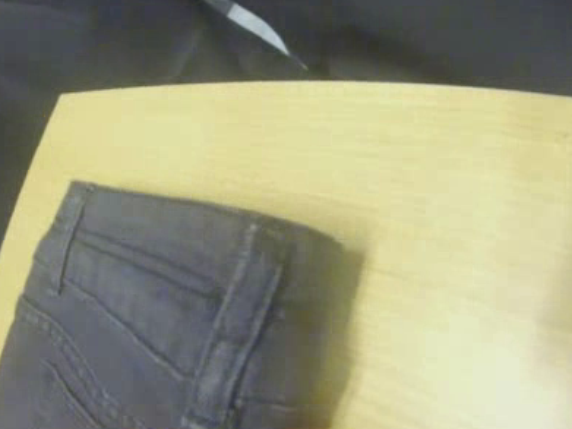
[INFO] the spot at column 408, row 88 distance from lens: 15.3 centimeters
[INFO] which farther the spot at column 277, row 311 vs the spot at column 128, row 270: the spot at column 128, row 270
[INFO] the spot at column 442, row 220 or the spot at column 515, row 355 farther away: the spot at column 442, row 220
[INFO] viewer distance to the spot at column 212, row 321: 13.8 centimeters
